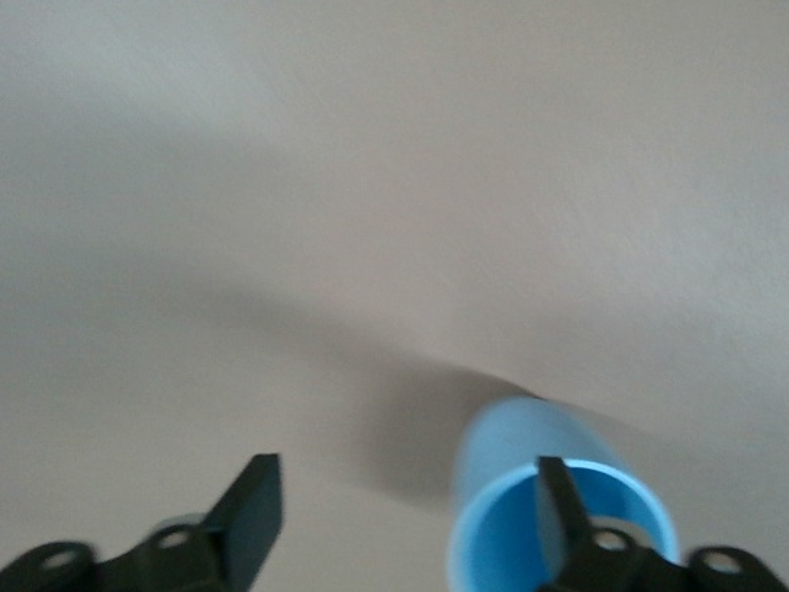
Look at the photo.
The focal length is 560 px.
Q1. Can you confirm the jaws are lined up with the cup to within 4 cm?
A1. no

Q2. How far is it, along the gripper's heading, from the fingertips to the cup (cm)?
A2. approximately 4.3 cm

